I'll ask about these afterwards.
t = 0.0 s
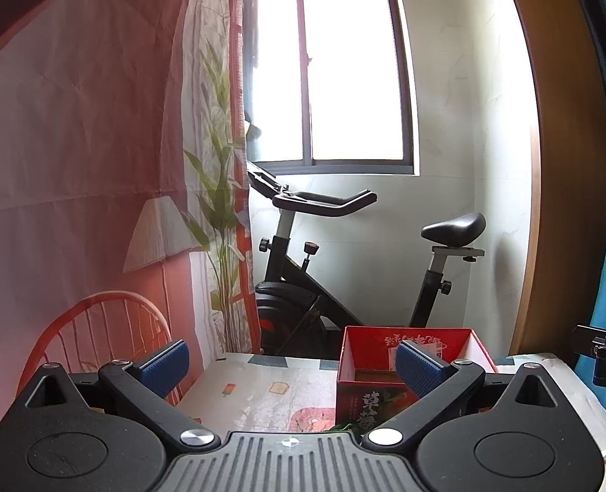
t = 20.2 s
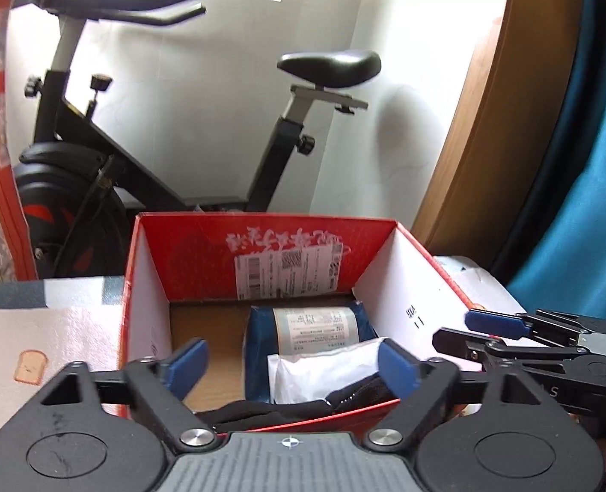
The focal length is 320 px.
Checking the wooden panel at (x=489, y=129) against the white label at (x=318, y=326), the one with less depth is the white label.
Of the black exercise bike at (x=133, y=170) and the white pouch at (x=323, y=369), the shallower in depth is the white pouch.
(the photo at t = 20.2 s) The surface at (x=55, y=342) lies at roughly 27 cm from the camera.
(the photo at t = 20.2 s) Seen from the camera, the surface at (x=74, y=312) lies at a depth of 32 cm.
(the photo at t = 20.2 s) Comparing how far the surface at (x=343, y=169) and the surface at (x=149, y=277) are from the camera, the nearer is the surface at (x=149, y=277).
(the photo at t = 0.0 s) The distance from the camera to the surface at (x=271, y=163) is 158 cm.
